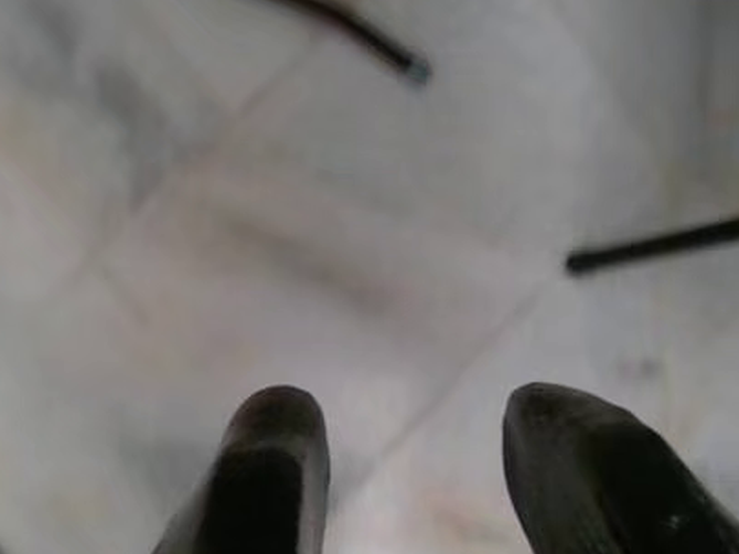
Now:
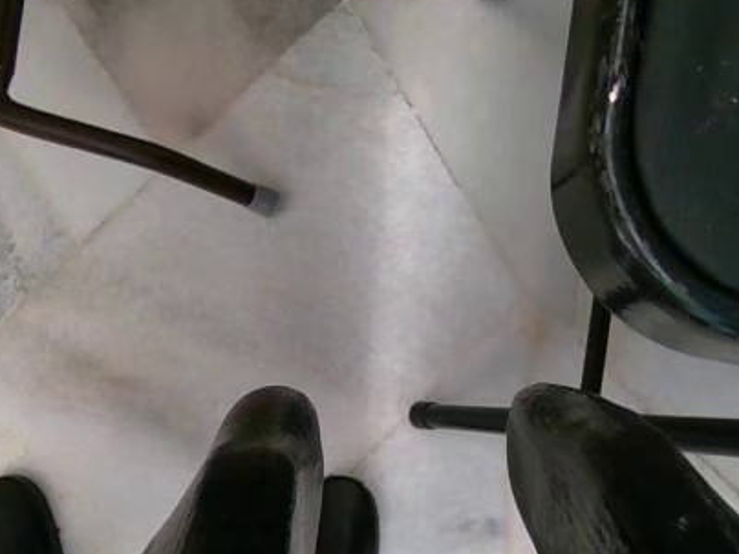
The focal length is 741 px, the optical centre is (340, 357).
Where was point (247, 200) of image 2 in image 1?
[404, 66]
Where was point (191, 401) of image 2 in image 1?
[353, 260]
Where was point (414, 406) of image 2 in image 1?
[569, 256]
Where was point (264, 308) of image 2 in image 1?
[418, 171]
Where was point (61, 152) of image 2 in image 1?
[211, 30]
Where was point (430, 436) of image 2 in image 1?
[586, 281]
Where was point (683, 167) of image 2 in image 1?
out of view
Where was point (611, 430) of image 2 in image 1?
on the gripper
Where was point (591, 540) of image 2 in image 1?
on the gripper
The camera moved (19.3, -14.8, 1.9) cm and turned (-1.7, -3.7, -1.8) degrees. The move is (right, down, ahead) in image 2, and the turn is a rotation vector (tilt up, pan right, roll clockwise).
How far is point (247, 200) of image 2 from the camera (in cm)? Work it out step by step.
Same point in image 1: (404, 66)
Lens distortion: small
Corrected for the turn = (404, 66) rotated by (1.7, 3.7, 1.8) degrees = (463, 41)
Shift in x = 463 - 247 = 216 px
Pixels from centre = 463 - 340 = 123 px
Depth = (focal length * move right - pixels from centre * move ahead) / shift = (741 * 19.3 - 123 * 1.9) / 216 = (14301.3 - 233.7) / 216 = 14067.6 / 216 = 65.1 cm
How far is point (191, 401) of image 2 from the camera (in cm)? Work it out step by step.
Same point in image 1: (353, 260)
Lens distortion: small
Corrected for the turn = (353, 260) rotated by (1.7, 3.7, 1.8) degrees = (405, 238)
Shift in x = 405 - 191 = 214 px
Pixels from centre = 405 - 340 = 65 px
Depth = (focal length * move right - pixels from centre * move ahead) / shift = (741 * 19.3 - 65 * 1.9) / 214 = (14301.3 - 123.5) / 214 = 14177.8 / 214 = 66.3 cm
